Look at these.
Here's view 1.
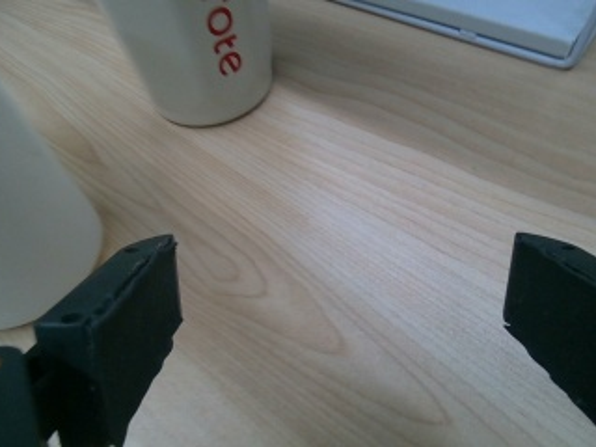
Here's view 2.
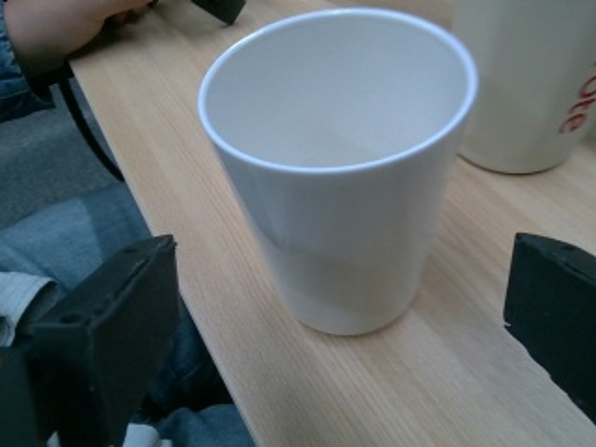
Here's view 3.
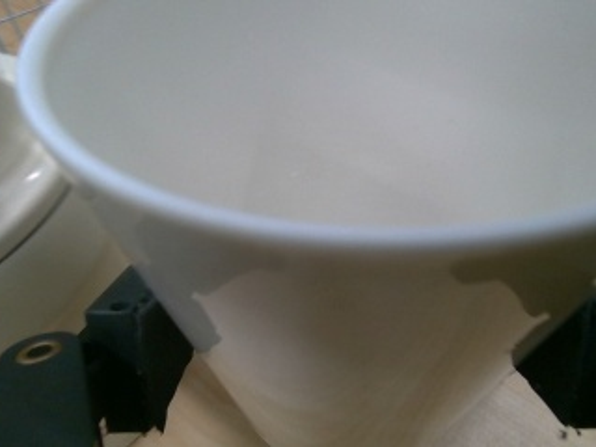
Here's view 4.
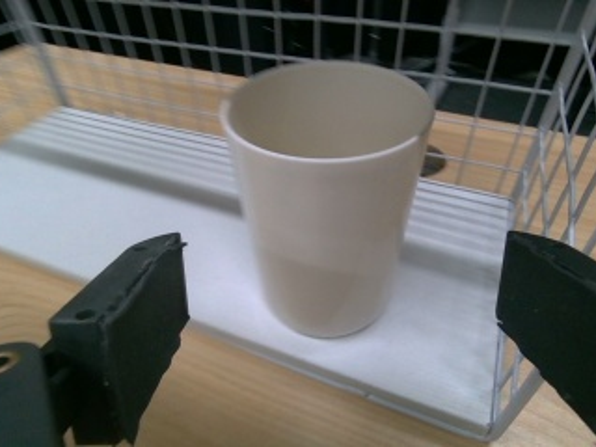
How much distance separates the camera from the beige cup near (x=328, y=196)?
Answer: 12.6 centimetres
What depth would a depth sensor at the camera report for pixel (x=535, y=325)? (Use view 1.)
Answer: 8.5 centimetres
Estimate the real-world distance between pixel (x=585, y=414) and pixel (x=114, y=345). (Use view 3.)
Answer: 8.4 centimetres
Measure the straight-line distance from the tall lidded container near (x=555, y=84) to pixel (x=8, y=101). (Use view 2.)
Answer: 38.6 centimetres
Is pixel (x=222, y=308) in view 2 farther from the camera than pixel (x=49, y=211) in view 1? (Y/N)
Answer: Y
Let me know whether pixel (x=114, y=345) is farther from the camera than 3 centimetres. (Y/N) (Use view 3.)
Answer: Y
